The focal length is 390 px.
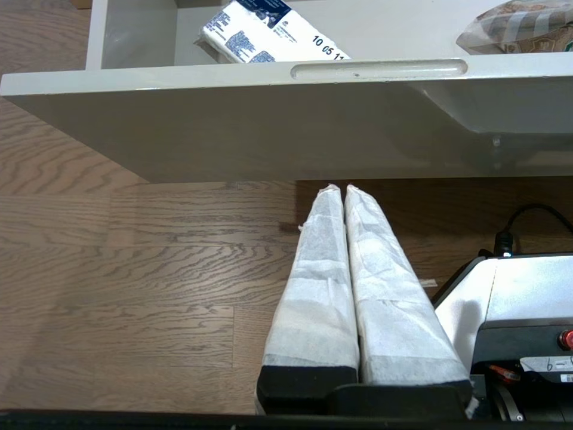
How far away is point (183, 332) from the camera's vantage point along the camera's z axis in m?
0.842

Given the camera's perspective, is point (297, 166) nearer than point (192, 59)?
Yes

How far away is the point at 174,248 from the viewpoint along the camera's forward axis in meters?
0.884

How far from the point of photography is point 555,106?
287 millimetres

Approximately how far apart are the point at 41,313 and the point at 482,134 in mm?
966

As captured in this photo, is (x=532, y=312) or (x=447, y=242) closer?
(x=532, y=312)

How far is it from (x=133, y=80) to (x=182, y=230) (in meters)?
0.633

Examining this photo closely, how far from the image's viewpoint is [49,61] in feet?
3.399

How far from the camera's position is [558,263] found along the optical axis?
21.48 inches

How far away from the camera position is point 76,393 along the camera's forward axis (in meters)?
0.850

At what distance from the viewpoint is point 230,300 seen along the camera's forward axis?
0.844m

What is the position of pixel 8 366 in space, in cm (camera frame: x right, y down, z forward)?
(-61.9, 33.9, 88.8)

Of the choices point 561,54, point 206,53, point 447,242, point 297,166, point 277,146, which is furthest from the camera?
point 447,242

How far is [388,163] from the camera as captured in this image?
424 mm

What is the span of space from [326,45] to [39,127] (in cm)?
84.7

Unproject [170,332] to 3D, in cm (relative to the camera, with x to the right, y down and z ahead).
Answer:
(-24.9, 25.4, 84.6)

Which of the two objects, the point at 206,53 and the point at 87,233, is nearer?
the point at 206,53

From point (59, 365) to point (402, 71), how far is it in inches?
36.99

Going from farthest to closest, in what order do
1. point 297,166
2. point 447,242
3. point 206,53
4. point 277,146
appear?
point 447,242, point 206,53, point 297,166, point 277,146

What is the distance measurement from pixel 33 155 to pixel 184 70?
895 mm

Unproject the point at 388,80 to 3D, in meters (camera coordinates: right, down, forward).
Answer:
(0.070, -0.092, 0.262)

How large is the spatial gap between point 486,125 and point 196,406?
764 mm

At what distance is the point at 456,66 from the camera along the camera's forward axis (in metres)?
0.258
